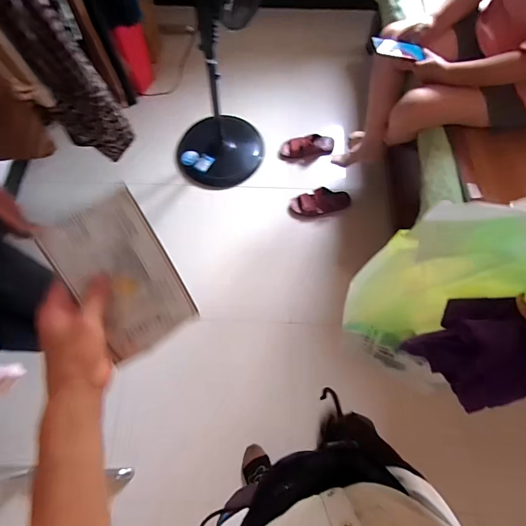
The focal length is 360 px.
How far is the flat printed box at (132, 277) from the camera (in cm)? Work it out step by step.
Endpoints: (79, 211), (158, 342)
Actual size ≈ 15.9 cm
Size in pixels = sqrt((158 - 79)^2 + (342 - 211)^2) = 153 px
Depth = focal length * actual size / size in pixels = 360 * 15.9 / 153 = 37.4 cm
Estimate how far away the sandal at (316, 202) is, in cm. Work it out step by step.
Endpoints: (290, 212), (348, 193)
Actual size ≈ 25.4 cm
Size in pixels = sqrt((348 - 290)^2 + (212 - 193)^2) = 61 px
Depth = focal length * actual size / size in pixels = 360 * 25.4 / 61 = 149.9 cm
